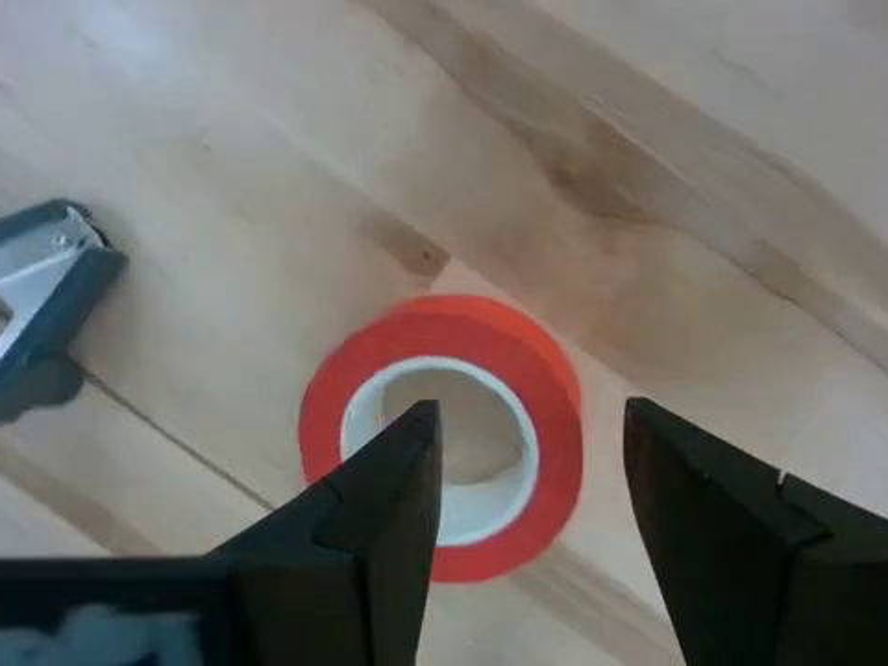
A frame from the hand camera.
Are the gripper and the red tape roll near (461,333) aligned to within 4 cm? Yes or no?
yes

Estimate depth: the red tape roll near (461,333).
12.1 cm

